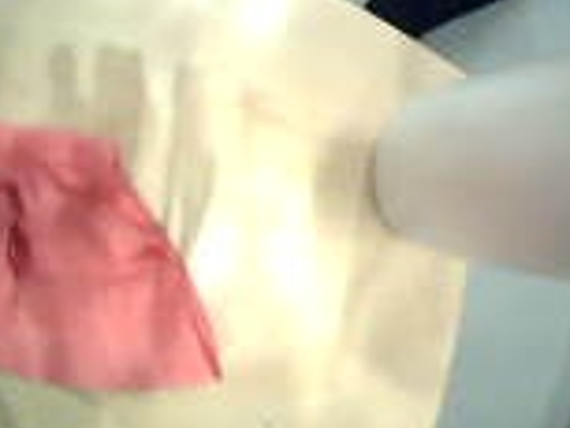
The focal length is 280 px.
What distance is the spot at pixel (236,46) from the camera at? The spot at pixel (236,46) has a depth from the camera of 7.8in.
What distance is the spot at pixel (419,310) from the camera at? The spot at pixel (419,310) has a depth from the camera of 11.8in.
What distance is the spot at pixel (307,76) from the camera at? The spot at pixel (307,76) has a depth from the camera of 8.7in.
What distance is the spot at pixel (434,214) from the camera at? The spot at pixel (434,214) has a depth from the camera of 7.3in.
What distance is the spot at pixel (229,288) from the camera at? The spot at pixel (229,288) has a depth from the camera of 8.9in.
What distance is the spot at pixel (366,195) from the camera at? The spot at pixel (366,195) has a depth from the camera of 10.1in.
